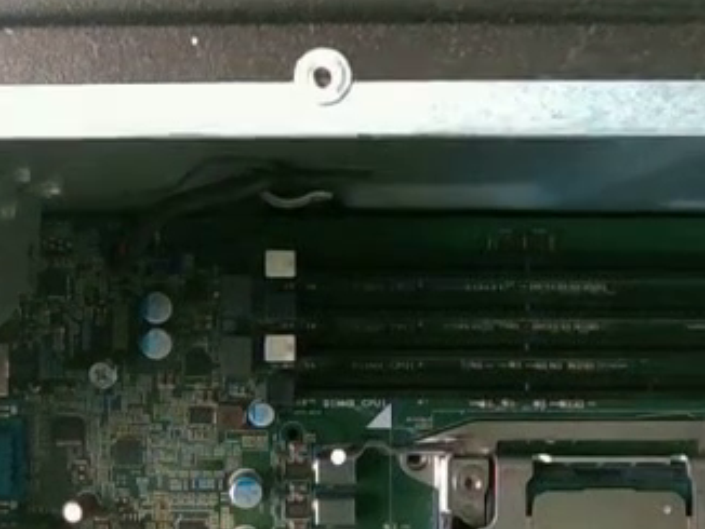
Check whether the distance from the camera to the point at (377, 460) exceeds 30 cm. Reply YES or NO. NO
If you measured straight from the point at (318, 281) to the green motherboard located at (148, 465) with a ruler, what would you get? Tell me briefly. Estimated: 6.5 cm.
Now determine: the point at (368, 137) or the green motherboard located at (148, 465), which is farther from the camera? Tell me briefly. I'd go with the green motherboard located at (148, 465).
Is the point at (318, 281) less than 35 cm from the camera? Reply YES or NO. YES
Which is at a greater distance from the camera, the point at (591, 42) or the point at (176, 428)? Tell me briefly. It would be the point at (176, 428).
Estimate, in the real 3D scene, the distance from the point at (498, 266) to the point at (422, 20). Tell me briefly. Roughly 15.5 cm in a straight line.
